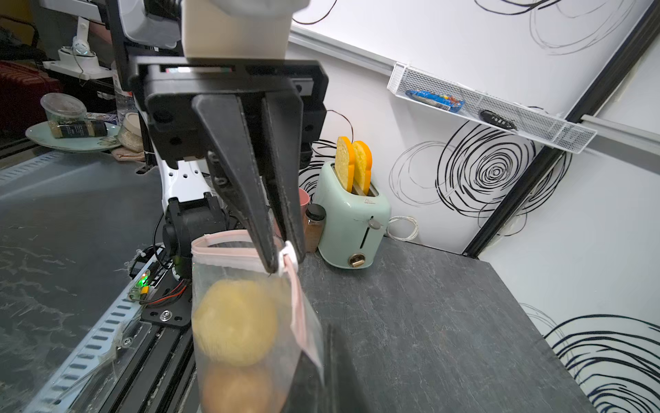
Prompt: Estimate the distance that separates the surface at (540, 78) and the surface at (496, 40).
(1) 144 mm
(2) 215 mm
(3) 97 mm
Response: (1)

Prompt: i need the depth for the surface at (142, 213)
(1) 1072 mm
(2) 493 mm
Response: (2)

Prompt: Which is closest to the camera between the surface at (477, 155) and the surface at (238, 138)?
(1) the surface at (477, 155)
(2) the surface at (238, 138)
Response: (2)

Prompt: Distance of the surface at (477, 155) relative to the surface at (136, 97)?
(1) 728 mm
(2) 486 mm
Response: (1)

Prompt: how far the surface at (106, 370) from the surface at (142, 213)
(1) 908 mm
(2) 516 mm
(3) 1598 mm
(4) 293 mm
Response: (4)

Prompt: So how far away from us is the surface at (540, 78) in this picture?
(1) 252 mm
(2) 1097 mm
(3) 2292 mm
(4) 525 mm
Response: (4)

